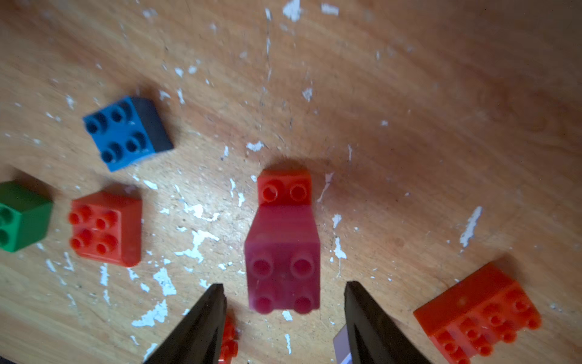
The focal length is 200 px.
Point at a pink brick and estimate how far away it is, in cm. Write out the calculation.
Position in the image: (282, 252)
Endpoints: (245, 259), (319, 259)
Apparent size = 319 - 245 = 74 px
Actual size ≈ 3.0 cm
Depth = focal length · actual size / apparent size = 200 · 3.0 / 74 = 8.1 cm
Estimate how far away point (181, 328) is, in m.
0.068
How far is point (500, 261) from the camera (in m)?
0.145
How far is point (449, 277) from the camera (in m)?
0.149
